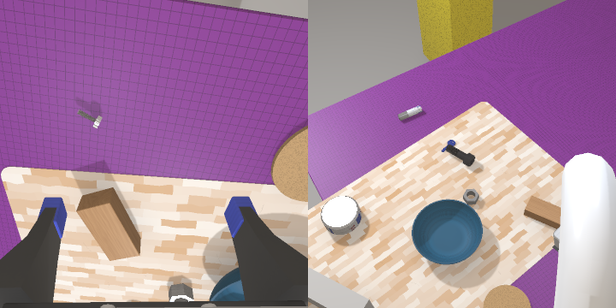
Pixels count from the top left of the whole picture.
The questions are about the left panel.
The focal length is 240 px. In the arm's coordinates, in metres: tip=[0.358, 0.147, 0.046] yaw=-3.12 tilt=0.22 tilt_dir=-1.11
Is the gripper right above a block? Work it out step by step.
Block: at (109, 224)
Spot straight below the gripper: (149, 125)
Offset right in the picture ~ -0.038 m
Offset up in the picture ~ -0.108 m
Picture right, in the arm's axes = (cos(yaw), sin(yaw)) = (cos(-3.12), sin(-3.12)) = (-1.000, -0.022)
Picture up, in the arm's axes = (-sin(yaw), cos(yaw)) = (0.022, -1.000)
Move = offset right * picture right + offset up * picture up = -0.038 * (-1.000, -0.022) + (-0.108) * (0.022, -1.000) = (0.036, 0.109) m
New position = tip + move = (0.358, 0.147) + (0.036, 0.109) = (0.394, 0.256) m
Length of the move = sqrt(0.036**2 + 0.109**2) = 0.115 m
Lined up (within 0.02 m)? 0.115 >= 0.02, so no
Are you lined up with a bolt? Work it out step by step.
Bolt: at (91, 118)
Spot straight below the gripper: (149, 125)
Offset right in the picture ~ -0.054 m
Offset up in the picture ~ 0.008 m
Picture right, in the arm's axes = (cos(yaw), sin(yaw)) = (cos(-3.12), sin(-3.12)) = (-1.000, -0.022)
Picture up, in the arm's axes = (-sin(yaw), cos(yaw)) = (0.022, -1.000)
Move = offset right * picture right + offset up * picture up = -0.054 * (-1.000, -0.022) + 0.008 * (0.022, -1.000) = (0.054, -0.007) m
New position = tip + move = (0.358, 0.147) + (0.054, -0.007) = (0.412, 0.140) m
Length of the move = sqrt(0.054**2 + (-0.007)**2) = 0.054 m
Lined up (within 0.02 m)? 0.054 >= 0.02, so no
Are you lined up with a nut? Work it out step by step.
Nut: at (180, 293)
Spot straight below the gripper: (149, 125)
Offset right in the picture ~ 0.057 m
Offset up in the picture ~ -0.251 m
Picture right, in the arm's axes = (cos(yaw), sin(yaw)) = (cos(-3.12), sin(-3.12)) = (-1.000, -0.022)
Picture up, in the arm's axes = (-sin(yaw), cos(yaw)) = (0.022, -1.000)
Move = offset right * picture right + offset up * picture up = 0.057 * (-1.000, -0.022) + (-0.251) * (0.022, -1.000) = (-0.063, 0.250) m
New position = tip + move = (0.358, 0.147) + (-0.063, 0.250) = (0.295, 0.397) m
Length of the move = sqrt((-0.063)**2 + 0.250**2) = 0.258 m
Lined up (within 0.02 m)? 0.258 >= 0.02, so no
